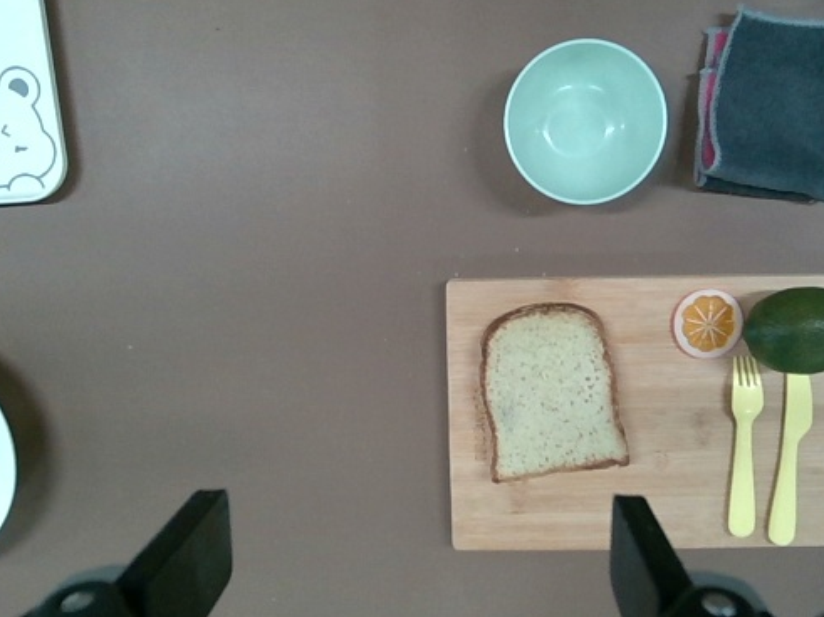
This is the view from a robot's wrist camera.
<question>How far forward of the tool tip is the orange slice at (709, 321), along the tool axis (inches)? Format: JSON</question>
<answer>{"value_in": 14.3}</answer>
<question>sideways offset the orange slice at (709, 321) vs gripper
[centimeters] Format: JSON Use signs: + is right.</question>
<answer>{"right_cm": 21.0}</answer>
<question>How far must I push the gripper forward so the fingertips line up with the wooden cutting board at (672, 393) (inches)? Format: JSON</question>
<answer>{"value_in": 14.6}</answer>
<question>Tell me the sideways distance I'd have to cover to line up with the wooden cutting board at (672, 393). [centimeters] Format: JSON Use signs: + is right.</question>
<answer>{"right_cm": 18.4}</answer>
